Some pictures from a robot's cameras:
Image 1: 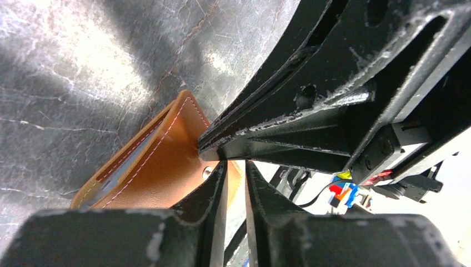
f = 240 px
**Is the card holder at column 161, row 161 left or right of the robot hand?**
Left

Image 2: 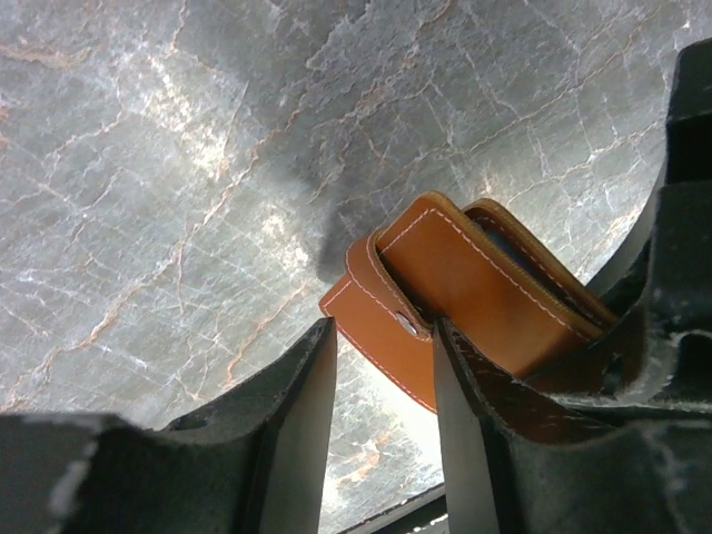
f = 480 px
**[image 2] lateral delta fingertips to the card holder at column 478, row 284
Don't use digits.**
Right one inch

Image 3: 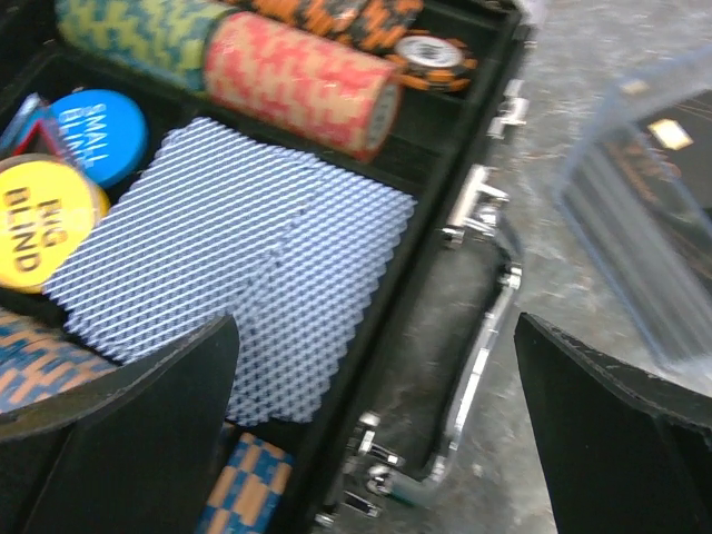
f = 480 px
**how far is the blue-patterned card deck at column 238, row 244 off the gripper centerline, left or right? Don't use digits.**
Left two inches

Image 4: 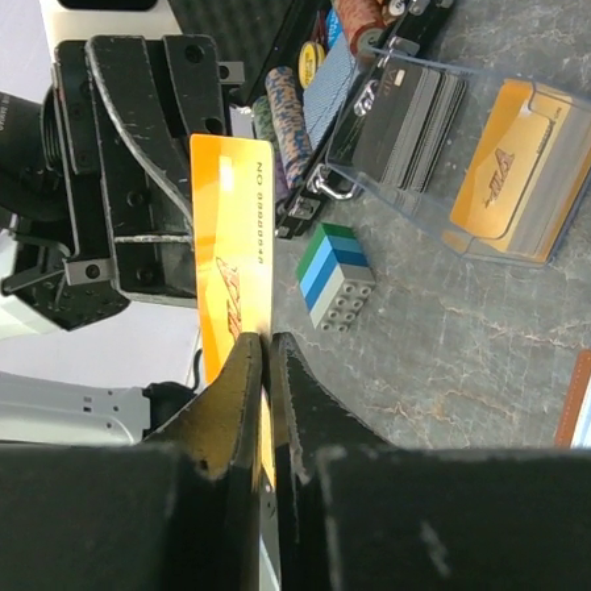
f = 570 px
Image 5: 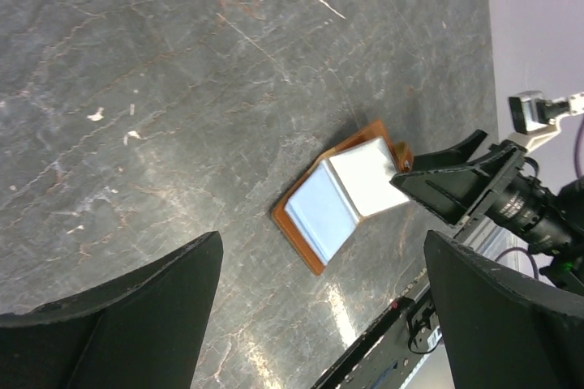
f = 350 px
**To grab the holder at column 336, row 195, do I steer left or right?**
Right

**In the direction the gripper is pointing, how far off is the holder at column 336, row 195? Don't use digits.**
Seven inches

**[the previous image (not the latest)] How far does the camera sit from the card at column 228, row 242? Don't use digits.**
Six inches

